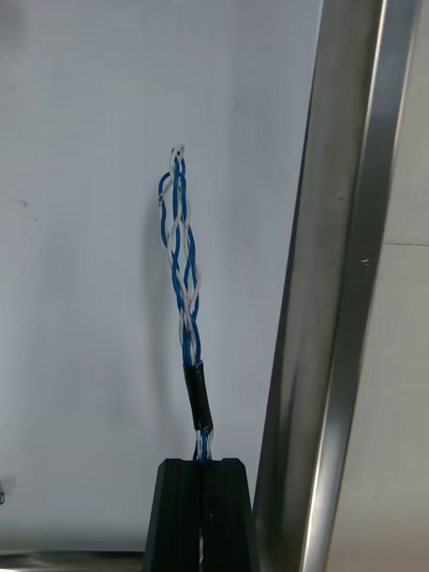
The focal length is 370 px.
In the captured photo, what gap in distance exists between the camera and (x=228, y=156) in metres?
0.133

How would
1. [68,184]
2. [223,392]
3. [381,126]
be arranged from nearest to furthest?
1. [381,126]
2. [68,184]
3. [223,392]

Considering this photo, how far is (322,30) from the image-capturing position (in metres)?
0.125

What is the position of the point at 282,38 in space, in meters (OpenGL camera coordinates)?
(0.023, 0.084, -0.125)

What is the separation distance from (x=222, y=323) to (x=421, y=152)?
0.101 metres

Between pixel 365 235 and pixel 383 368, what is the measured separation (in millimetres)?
77

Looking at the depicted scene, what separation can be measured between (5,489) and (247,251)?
5.78 inches

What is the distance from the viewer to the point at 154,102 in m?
0.126

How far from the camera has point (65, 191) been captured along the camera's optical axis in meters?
0.130

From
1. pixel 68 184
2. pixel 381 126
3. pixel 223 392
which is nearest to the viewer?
pixel 381 126

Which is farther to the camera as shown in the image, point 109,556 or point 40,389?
point 109,556

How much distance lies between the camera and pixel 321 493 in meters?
0.140

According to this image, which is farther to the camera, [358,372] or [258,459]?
[258,459]

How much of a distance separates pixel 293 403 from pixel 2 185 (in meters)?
0.136

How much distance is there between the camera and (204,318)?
5.80 inches

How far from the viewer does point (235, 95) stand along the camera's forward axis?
12.8 cm

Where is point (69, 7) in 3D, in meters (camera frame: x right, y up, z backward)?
(-0.046, 0.089, -0.116)

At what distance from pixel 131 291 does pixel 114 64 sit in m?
0.079

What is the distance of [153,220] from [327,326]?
0.073 meters

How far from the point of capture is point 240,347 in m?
0.152

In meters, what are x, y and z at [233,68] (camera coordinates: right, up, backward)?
(0.007, 0.074, -0.126)

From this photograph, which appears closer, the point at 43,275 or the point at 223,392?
the point at 43,275

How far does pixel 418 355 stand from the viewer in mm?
166
